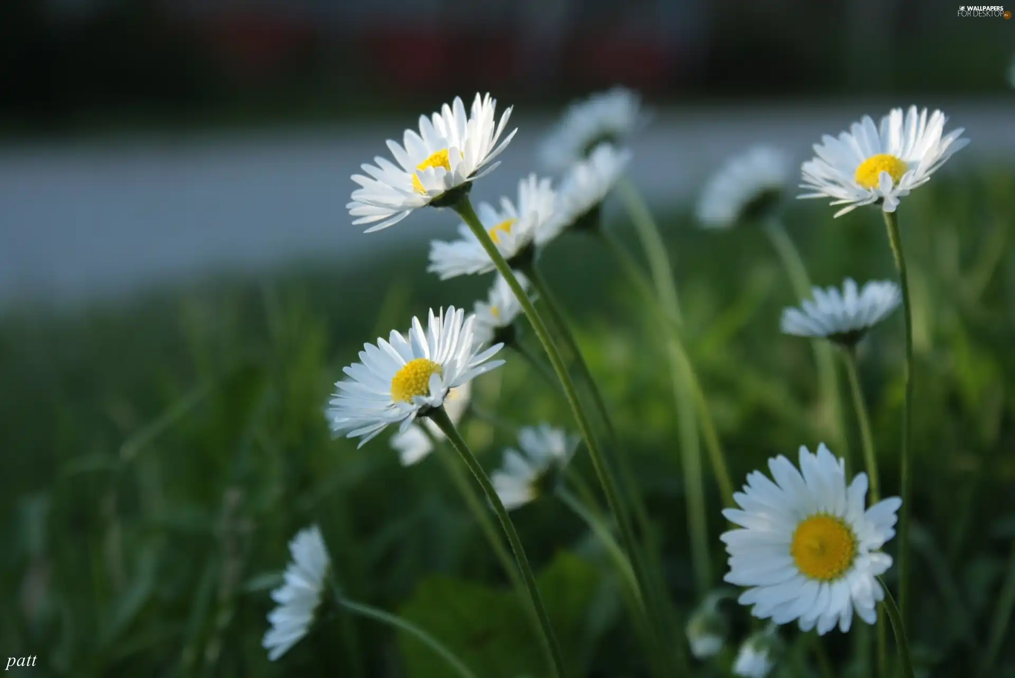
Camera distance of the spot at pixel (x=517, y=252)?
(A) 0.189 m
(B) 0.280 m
B
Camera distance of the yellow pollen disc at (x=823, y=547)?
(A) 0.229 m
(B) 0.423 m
A
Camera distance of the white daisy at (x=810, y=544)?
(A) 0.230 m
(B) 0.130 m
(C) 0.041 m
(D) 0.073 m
A
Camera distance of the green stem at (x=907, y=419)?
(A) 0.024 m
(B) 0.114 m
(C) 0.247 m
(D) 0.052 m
C
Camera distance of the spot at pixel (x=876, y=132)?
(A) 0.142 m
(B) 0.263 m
B
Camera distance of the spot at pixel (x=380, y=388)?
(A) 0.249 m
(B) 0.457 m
A
